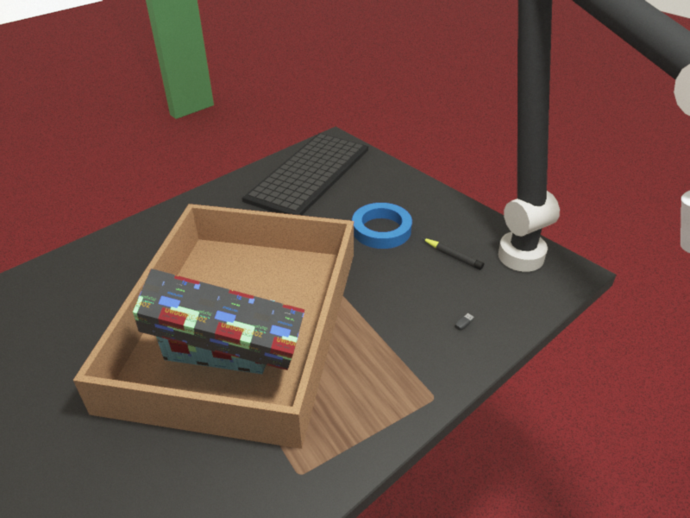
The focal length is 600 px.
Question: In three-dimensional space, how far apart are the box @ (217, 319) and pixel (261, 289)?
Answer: The 3D distance between the box @ (217, 319) and pixel (261, 289) comes to 24.5 centimetres.

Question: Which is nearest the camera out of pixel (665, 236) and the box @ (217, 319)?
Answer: From the camera's viewpoint, the closer of pixel (665, 236) and the box @ (217, 319) is the box @ (217, 319).

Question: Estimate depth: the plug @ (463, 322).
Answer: From where the picture was taken, the plug @ (463, 322) is about 93.8 centimetres away.

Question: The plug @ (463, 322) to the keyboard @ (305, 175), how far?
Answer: In the real scene, the plug @ (463, 322) and the keyboard @ (305, 175) are separated by 49.4 centimetres, point to point.

